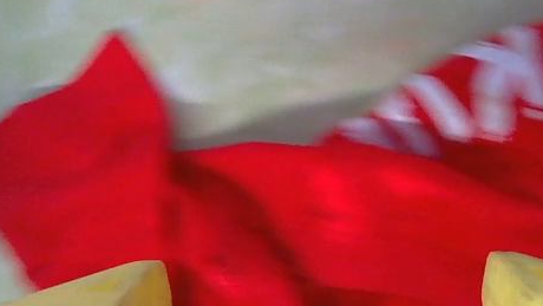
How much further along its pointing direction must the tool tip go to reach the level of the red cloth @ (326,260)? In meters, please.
~0.076 m.
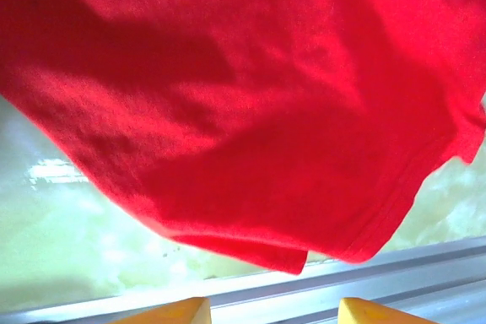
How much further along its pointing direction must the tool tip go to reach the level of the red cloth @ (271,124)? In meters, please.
~0.070 m.
